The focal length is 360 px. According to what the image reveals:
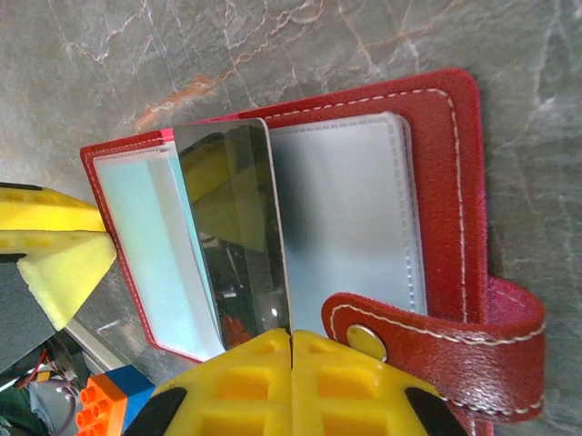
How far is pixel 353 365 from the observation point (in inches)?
2.82

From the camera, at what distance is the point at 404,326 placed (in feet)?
0.227

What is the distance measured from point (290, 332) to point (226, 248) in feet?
0.094

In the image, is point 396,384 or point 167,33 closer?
point 396,384

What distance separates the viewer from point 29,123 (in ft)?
0.682

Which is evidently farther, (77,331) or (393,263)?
(77,331)

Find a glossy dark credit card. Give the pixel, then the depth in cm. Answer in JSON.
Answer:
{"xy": [232, 228], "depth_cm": 9.4}

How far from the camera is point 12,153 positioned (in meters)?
0.250

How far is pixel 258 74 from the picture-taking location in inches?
3.61

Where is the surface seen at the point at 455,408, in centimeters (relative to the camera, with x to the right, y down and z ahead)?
(3.1, 3.7, 6.8)

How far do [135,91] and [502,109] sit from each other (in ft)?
0.390

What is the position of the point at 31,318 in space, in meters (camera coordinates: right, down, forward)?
(-0.103, 0.040, 0.137)

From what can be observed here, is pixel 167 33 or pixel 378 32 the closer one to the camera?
pixel 378 32

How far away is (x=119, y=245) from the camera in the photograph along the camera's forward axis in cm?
16.1

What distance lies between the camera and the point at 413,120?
2.64 inches

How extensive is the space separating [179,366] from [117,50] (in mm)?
161

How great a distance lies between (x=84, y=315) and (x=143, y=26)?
0.259 meters

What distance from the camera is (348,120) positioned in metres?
0.073
